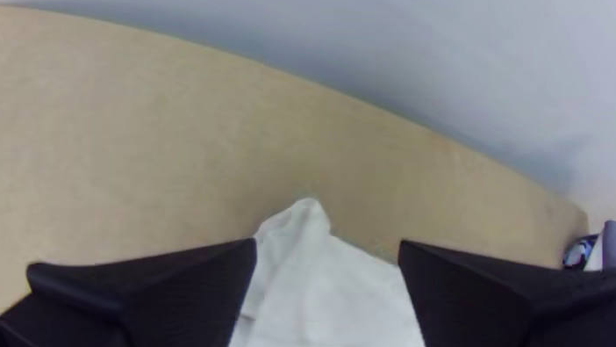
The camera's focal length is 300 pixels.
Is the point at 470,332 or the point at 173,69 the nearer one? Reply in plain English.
Weighing the point at 470,332 against the point at 173,69 for camera distance, the nearer is the point at 470,332.
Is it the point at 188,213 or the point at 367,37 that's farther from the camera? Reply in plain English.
Measured from the camera, the farther of the point at 188,213 and the point at 367,37 is the point at 367,37.
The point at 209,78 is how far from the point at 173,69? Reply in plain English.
Between the point at 173,69 and the point at 209,78, the distance is 3.2 centimeters.
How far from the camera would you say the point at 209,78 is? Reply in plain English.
The point at 209,78 is at a depth of 23.3 centimeters.
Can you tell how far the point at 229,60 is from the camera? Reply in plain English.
The point at 229,60 appears at a camera distance of 24.6 centimeters.
